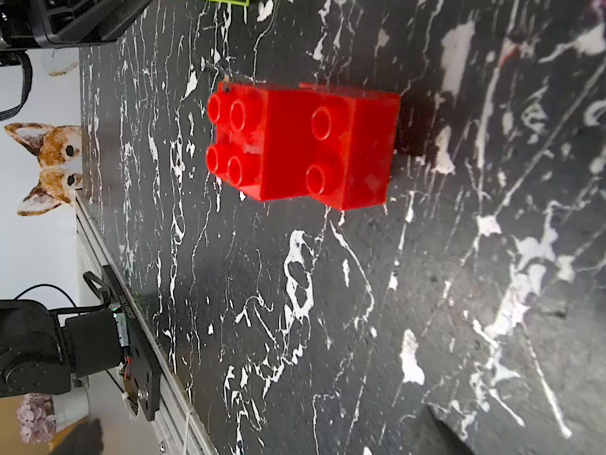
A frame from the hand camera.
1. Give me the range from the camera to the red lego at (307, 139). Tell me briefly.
About 13.4 centimeters.
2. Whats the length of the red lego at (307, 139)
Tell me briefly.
Roughly 5.8 centimeters at its longest.
